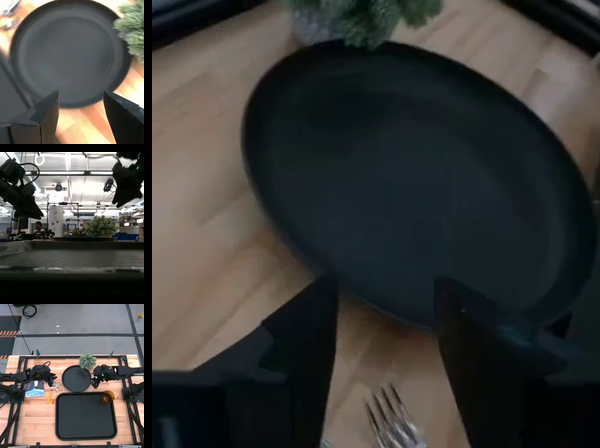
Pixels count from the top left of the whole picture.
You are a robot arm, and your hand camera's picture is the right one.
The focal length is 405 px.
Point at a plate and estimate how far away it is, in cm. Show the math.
Position in the image: (415, 187)
Edges: (262, 80), (579, 291)
Size in pixels = √((579 - 262)² + (291 - 80)²) = 381 px
True size ≈ 24.7 cm
Depth = focal length × true size / size in pixels = 405 × 24.7 / 381 = 26.3 cm
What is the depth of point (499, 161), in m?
0.325
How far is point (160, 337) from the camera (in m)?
0.193
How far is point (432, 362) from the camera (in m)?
0.227
